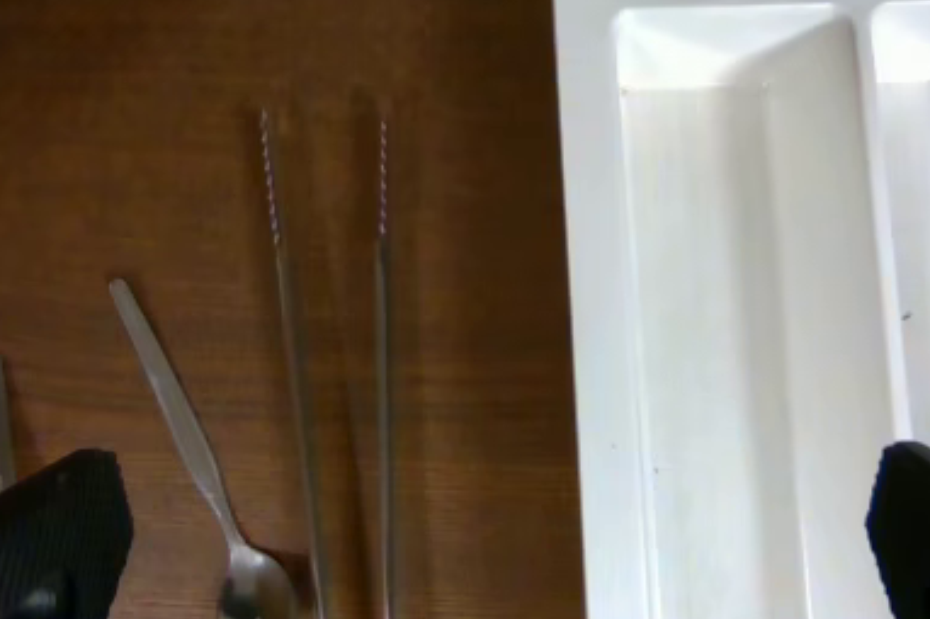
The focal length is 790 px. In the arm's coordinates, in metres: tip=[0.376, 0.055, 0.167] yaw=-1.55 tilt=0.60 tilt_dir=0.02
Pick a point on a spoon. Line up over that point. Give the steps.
Spoon: at (268, 600)
Where the gripper would land: (499, 383)
Gap right in the image ≈ -0.074 m
Gap up in the image ≈ -0.070 m
Image right, in the arm's axes = (cos(yaw), sin(yaw)) = (cos(-1.55), sin(-1.55)) = (0.021, -1.000)
Image up, in the arm's axes = (-sin(yaw), cos(yaw)) = (1.000, 0.021)
Move = gap right × image right + gap up × image up = -0.074 × (0.021, -1.000) + (-0.070) × (1.000, 0.021) = (-0.072, 0.073) m
New position = tip + move = (0.376, 0.055) + (-0.072, 0.073) = (0.304, 0.128) m
Distance to move = √((-0.072)² + 0.073²) = 0.103 m
Already lined up (within 0.02 m)? 0.103 ≥ 0.02, so no
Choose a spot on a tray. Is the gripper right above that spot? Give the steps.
Tray: at (887, 253)
Where the gripper would land: (499, 383)
Gap right in the image ≈ 0.112 m
Gap up in the image ≈ 0.042 m
Image right, in the arm's axes = (cos(yaw), sin(yaw)) = (cos(-1.55), sin(-1.55)) = (0.021, -1.000)
Image up, in the arm's axes = (-sin(yaw), cos(yaw)) = (1.000, 0.021)
Move = gap right × image right + gap up × image up = 0.112 × (0.021, -1.000) + 0.042 × (1.000, 0.021) = (0.044, -0.111) m
New position = tip + move = (0.376, 0.055) + (0.044, -0.111) = (0.420, -0.056) m
Distance to move = √(0.044² + (-0.111)²) = 0.119 m
Lined up (within 0.02 m)? 0.119 ≥ 0.02, so no
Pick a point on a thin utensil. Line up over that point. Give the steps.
Thin utensil: at (268, 146)
Where the gripper would land: (499, 383)
Gap right in the image ≈ -0.082 m
Gap up in the image ≈ 0.081 m
Image right, in the arm's axes = (cos(yaw), sin(yaw)) = (cos(-1.55), sin(-1.55)) = (0.021, -1.000)
Image up, in the arm's axes = (-sin(yaw), cos(yaw)) = (1.000, 0.021)
Move = gap right × image right + gap up × image up = -0.082 × (0.021, -1.000) + 0.081 × (1.000, 0.021) = (0.079, 0.084) m
New position = tip + move = (0.376, 0.055) + (0.079, 0.084) = (0.455, 0.139) m
Distance to move = √(0.079² + 0.084²) = 0.115 m
Already lined up (within 0.02 m)? 0.115 ≥ 0.02, so no
